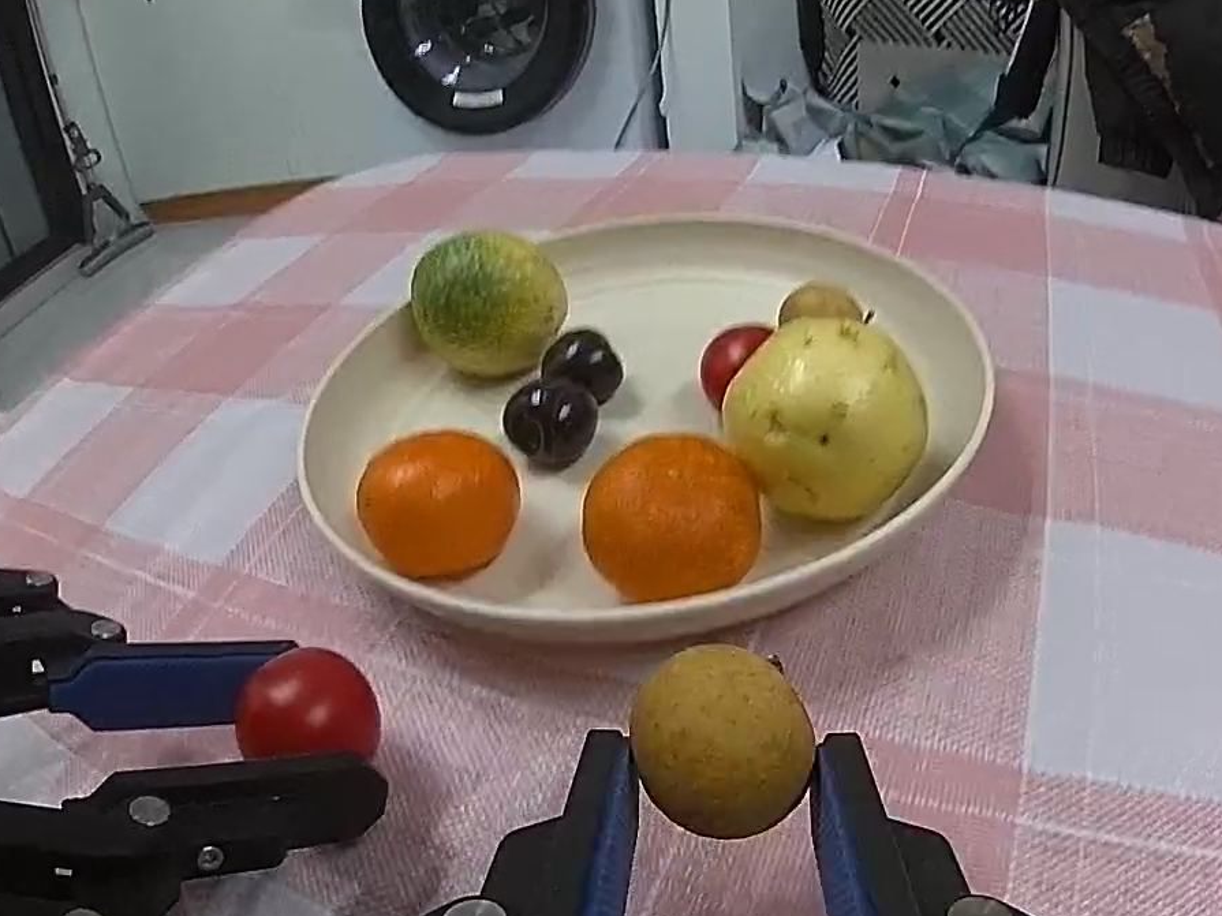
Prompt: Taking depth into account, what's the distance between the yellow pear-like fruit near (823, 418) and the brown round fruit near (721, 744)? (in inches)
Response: 3.4 in

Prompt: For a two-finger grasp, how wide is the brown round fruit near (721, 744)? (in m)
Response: 0.024 m

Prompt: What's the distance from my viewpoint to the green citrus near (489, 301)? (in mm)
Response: 234 mm

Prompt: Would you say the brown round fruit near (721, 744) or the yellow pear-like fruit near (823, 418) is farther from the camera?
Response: the yellow pear-like fruit

